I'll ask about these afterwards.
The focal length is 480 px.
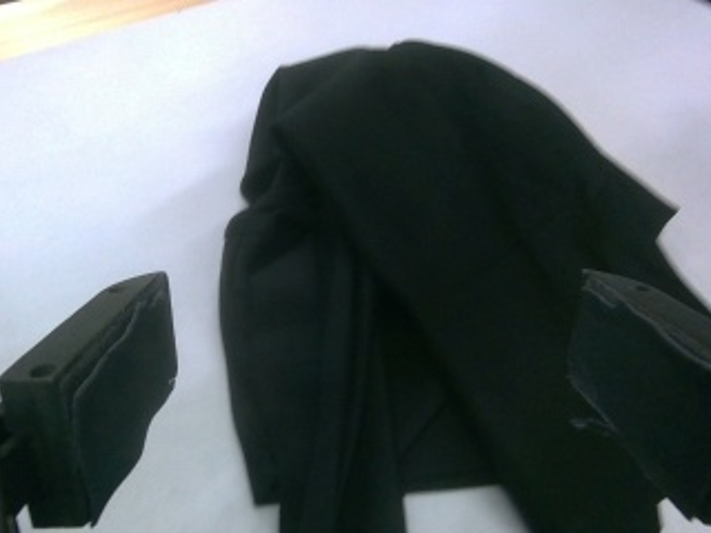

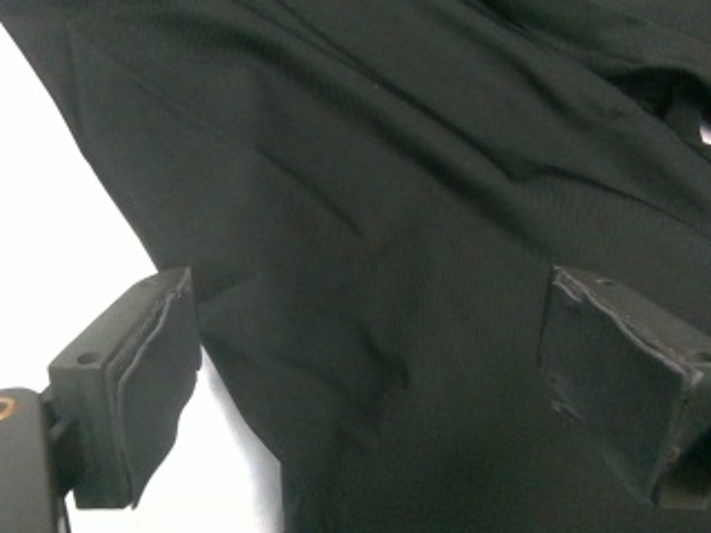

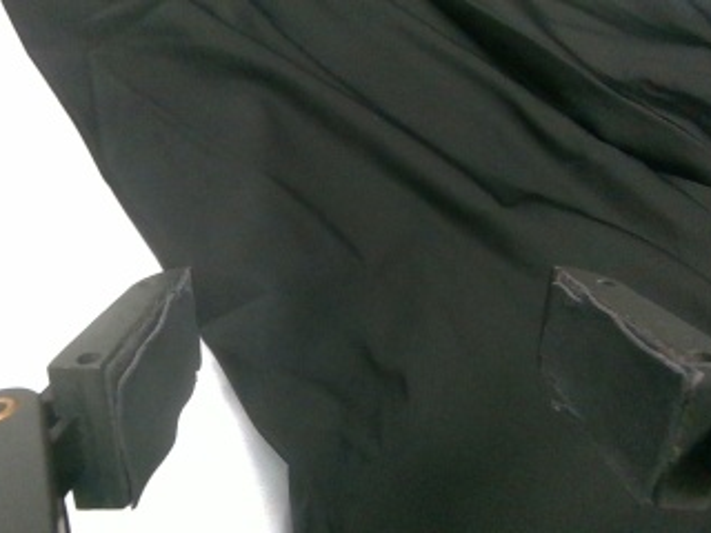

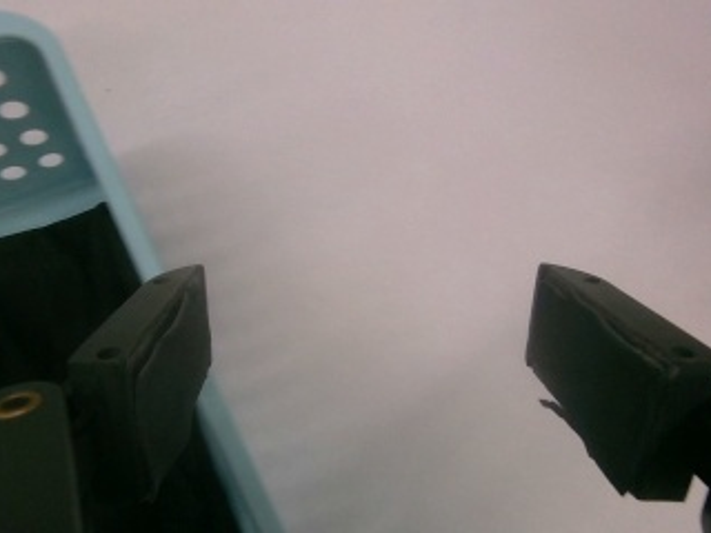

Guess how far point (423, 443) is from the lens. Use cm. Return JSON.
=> {"result_cm": 21.0}
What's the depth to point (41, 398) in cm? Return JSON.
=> {"result_cm": 6.1}
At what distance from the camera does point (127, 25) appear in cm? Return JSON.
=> {"result_cm": 23.5}
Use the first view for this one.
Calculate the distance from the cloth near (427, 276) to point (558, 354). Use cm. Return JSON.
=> {"result_cm": 5.9}
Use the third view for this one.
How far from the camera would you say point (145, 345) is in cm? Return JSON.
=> {"result_cm": 7.0}
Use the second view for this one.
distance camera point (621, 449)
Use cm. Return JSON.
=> {"result_cm": 7.9}
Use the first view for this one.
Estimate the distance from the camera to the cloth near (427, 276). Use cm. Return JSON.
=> {"result_cm": 17.9}
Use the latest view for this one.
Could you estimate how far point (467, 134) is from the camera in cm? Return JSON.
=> {"result_cm": 26.5}
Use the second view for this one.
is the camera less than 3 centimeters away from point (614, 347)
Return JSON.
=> {"result": false}
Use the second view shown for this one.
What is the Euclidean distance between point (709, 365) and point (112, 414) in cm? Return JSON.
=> {"result_cm": 7.7}
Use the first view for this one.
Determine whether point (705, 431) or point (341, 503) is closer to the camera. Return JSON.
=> {"result": "point (705, 431)"}
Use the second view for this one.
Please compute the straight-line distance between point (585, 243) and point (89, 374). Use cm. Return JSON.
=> {"result_cm": 21.4}
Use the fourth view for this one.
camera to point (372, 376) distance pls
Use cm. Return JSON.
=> {"result_cm": 21.3}
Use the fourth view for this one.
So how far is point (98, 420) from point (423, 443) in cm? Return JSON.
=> {"result_cm": 16.9}
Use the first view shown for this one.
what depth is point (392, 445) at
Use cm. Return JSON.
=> {"result_cm": 16.1}
